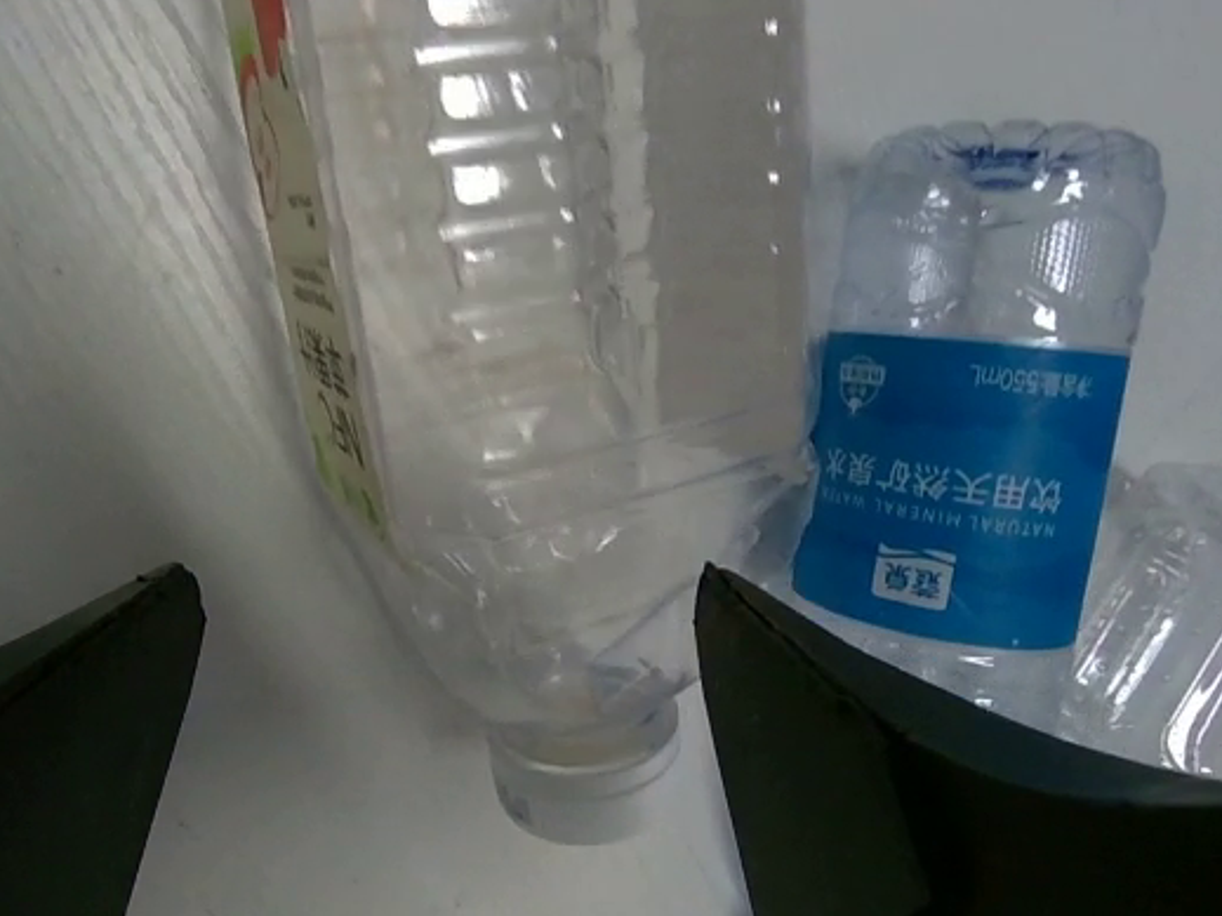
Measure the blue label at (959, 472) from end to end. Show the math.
True span ≈ 6.3 cm
Endpoints: (936, 637), (978, 341)
Span in pixels = √((978 − 936)² + (637 − 341)²) = 299 px
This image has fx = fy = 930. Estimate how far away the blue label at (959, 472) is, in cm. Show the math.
Distance from the camera = focal length × true span ÷ span in pixels = 930 × 6.3 ÷ 299 = 19.6 cm
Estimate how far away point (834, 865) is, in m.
0.09
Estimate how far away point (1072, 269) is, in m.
0.19
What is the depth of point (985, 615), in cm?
19.5
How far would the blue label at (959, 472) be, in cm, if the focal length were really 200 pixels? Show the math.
Distance from the camera = focal length × true span ÷ span in pixels = 200 × 6.3 ÷ 299 = 4.2 cm
